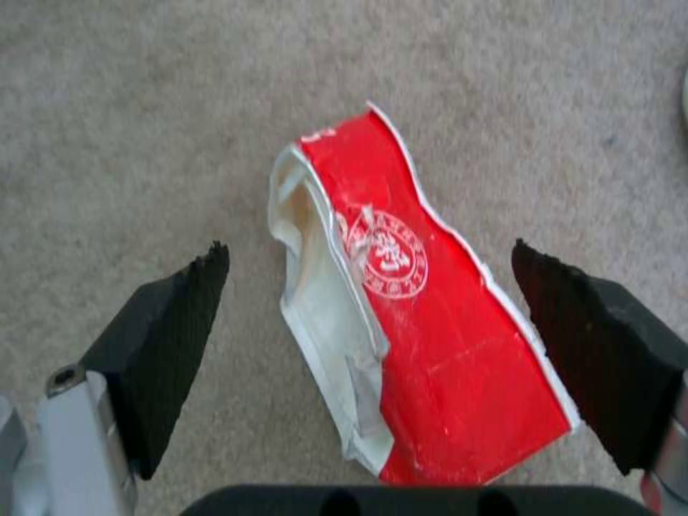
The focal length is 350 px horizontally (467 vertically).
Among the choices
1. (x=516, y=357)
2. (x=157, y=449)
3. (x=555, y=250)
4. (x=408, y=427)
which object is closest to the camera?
(x=157, y=449)

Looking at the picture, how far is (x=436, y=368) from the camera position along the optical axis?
137 millimetres

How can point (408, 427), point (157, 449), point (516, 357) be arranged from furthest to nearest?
point (516, 357) → point (408, 427) → point (157, 449)

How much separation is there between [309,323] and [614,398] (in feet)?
0.394

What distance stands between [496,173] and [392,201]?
8.9cm

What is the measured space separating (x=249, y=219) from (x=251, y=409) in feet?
0.264

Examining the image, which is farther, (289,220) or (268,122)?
(268,122)

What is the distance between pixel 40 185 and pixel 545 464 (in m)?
0.291

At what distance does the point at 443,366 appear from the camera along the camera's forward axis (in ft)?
0.453

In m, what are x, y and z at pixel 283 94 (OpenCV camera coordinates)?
(-0.043, -0.084, 0.240)

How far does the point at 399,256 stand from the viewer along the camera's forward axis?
6.28 inches

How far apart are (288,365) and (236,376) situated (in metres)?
0.025

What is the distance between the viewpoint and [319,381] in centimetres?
16.4

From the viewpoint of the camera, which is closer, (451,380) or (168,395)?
(168,395)

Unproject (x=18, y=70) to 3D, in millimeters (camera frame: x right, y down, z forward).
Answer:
(-219, -93, 233)

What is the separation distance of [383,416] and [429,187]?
131mm

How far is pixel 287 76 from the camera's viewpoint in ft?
0.811

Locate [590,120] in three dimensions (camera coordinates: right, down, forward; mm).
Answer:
(173, -72, 248)

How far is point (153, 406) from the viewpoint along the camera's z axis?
0.250ft

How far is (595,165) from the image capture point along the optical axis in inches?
9.15

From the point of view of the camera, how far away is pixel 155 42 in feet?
0.826

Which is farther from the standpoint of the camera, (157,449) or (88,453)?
(157,449)

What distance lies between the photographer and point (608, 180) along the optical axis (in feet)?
0.748
